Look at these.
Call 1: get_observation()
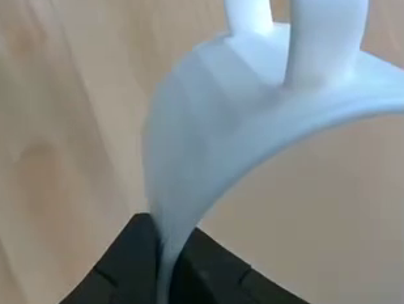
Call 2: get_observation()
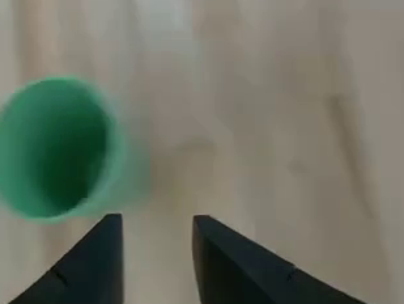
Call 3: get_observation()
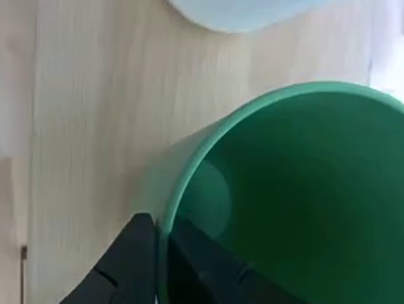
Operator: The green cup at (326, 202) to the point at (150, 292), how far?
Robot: It's about 3.8 inches.
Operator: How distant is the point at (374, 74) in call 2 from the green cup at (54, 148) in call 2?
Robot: The distance is about 9.6 inches.
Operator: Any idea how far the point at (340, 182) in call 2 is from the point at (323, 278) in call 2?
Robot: roughly 2.7 inches
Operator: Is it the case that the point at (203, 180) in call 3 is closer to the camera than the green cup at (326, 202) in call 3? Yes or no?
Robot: No
